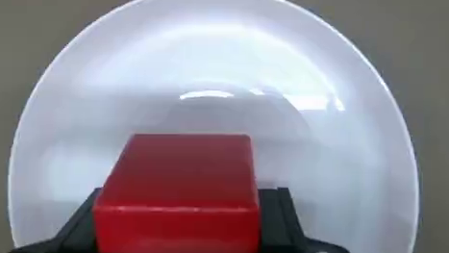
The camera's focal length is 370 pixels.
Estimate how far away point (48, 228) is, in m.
0.180
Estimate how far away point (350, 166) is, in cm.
17.3
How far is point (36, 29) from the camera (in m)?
0.198
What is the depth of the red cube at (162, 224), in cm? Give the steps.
True size ≈ 4.6 cm
Edge pixels: (95, 224), (259, 224)
Apparent size = 259 - 95 = 164 px
Distance = focal length * true size / apparent size = 370 * 4.6 / 164 = 10.4 cm
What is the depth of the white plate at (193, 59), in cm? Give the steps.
True size ≈ 17.7 cm
Edge pixels: (25, 109), (407, 134)
Apparent size = sqrt((407 - 25)^2 + (134 - 109)^2) = 383 px
Distance = focal length * true size / apparent size = 370 * 17.7 / 383 = 17.1 cm
